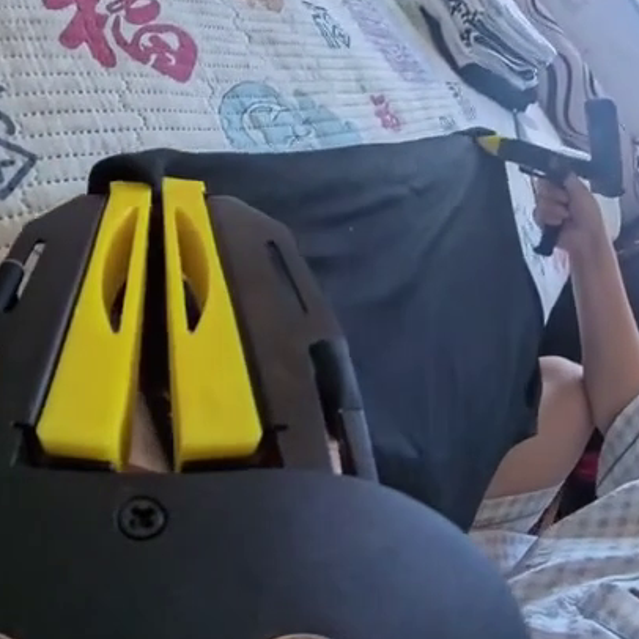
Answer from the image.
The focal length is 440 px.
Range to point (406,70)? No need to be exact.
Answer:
About 52cm
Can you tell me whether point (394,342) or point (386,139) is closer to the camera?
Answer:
Point (394,342)
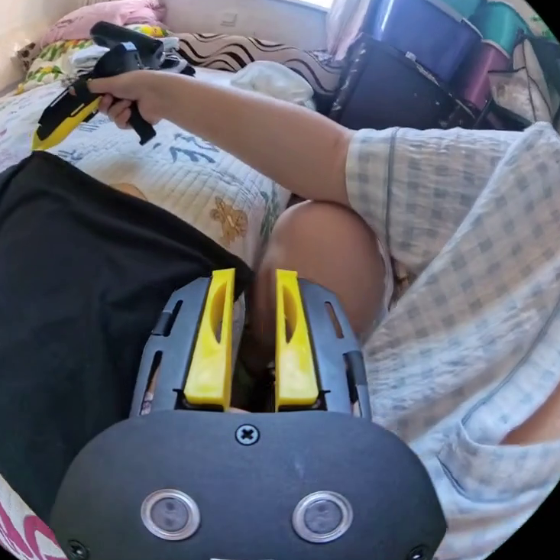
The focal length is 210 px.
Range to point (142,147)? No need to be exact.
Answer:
About 23cm
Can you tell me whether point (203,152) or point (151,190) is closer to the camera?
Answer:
Point (151,190)
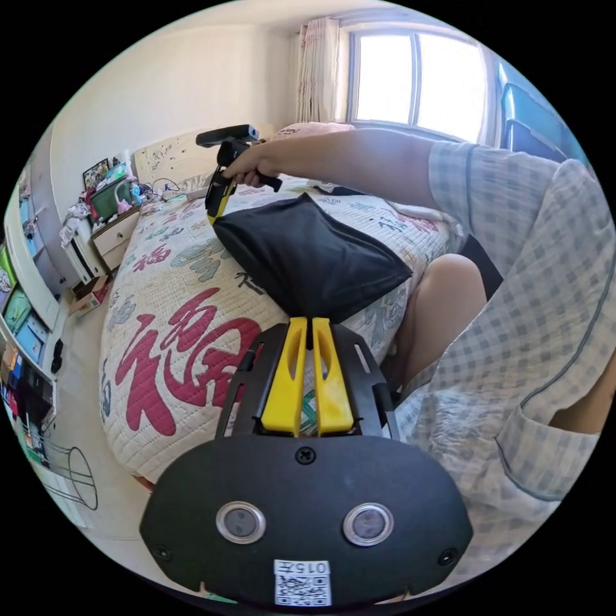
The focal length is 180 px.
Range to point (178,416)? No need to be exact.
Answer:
About 12cm
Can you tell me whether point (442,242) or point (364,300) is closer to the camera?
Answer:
Point (364,300)
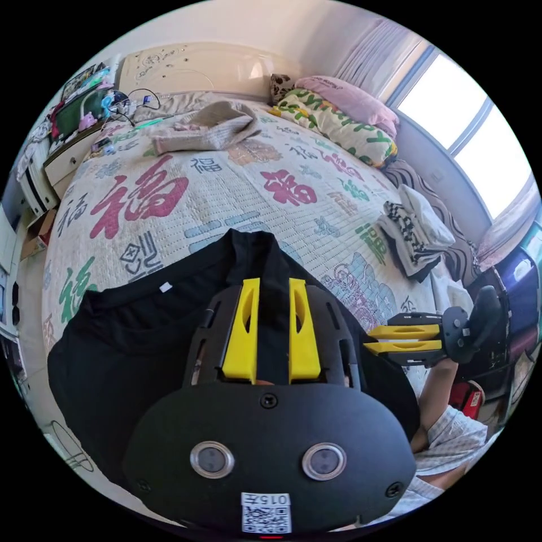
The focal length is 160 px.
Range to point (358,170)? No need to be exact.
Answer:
About 58cm
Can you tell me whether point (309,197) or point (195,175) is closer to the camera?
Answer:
Point (195,175)
